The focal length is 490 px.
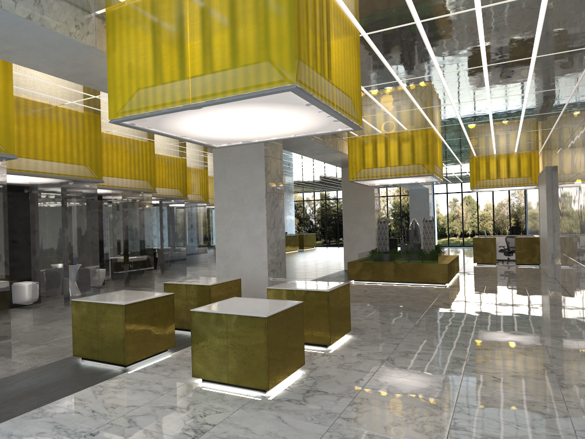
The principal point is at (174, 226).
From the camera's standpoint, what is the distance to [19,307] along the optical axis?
1576 centimetres

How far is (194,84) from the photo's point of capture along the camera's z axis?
22.4 ft

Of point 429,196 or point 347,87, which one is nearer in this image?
point 347,87

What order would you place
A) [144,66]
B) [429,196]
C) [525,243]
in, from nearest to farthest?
[144,66], [525,243], [429,196]

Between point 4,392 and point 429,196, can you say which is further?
point 429,196

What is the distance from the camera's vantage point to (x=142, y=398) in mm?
6995

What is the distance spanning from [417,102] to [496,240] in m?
19.4

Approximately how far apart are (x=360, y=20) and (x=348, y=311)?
581 cm

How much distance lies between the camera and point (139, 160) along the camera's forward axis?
18782mm

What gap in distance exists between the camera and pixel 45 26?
7003 mm

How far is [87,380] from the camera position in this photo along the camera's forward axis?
25.9 feet

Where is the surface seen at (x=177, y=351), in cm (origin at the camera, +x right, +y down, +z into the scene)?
(6, 246, 964)

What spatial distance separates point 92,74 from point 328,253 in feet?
113

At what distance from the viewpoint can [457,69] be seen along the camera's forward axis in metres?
11.2

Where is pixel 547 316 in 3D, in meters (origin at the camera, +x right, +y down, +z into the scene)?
(9.23, 2.23, 12.06)

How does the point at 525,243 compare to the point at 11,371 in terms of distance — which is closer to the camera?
the point at 11,371

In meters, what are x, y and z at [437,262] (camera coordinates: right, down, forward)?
(10.08, 1.36, 18.64)

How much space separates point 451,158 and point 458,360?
2198 cm

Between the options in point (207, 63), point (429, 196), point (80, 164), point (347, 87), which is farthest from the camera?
point (429, 196)

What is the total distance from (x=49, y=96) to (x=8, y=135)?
360cm

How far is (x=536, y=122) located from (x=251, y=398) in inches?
677

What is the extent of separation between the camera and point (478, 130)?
1886cm

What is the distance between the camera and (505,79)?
12.1m
